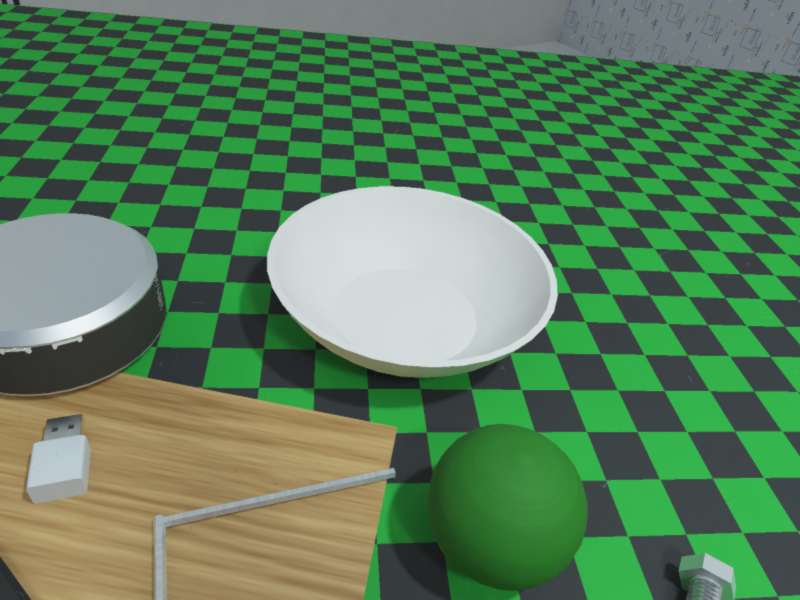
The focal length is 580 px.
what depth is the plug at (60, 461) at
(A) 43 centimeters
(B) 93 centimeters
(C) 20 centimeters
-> C
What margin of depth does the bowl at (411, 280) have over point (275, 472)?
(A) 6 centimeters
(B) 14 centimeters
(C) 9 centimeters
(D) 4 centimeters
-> C
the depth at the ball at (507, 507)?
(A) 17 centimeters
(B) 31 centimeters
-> A
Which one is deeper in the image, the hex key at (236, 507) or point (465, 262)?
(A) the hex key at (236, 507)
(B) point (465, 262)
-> B
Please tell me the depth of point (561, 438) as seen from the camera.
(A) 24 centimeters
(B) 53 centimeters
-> A
